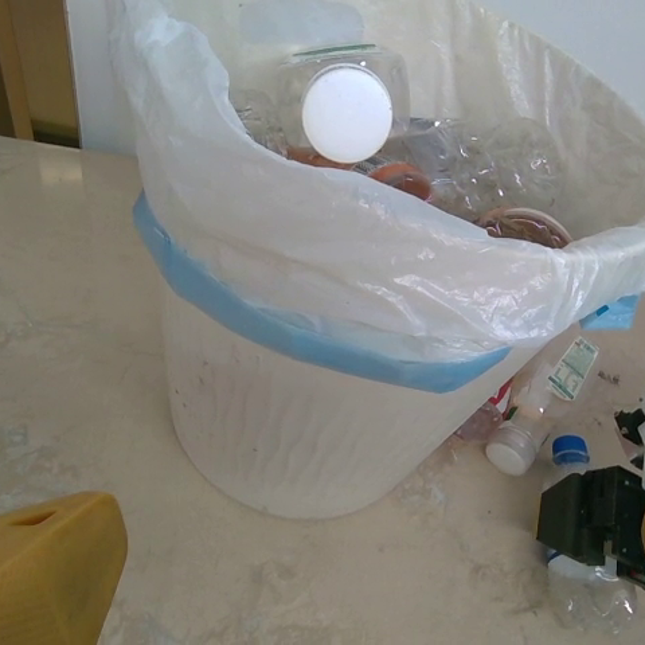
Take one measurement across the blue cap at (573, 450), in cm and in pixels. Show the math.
Real size ≈ 2.9 cm
Edge pixels: (552, 450), (586, 450)
Size in the image = 586 - 552 = 34 px
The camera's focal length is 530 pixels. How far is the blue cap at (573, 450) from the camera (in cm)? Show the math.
Distance = focal length * real size / size in the image = 530 * 2.9 / 34 = 45.2 cm
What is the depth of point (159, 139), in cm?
16.6
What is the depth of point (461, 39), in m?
0.349
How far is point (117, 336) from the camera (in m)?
0.441
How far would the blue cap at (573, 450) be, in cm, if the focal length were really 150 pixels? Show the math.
Distance = focal length * real size / size in the image = 150 * 2.9 / 34 = 12.8 cm
